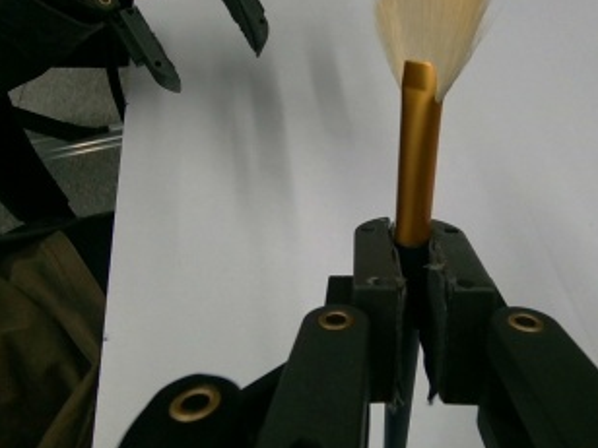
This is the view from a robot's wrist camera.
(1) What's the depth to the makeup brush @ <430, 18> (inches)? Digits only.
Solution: 3.0
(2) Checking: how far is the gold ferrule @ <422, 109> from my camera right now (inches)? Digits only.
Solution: 3.2
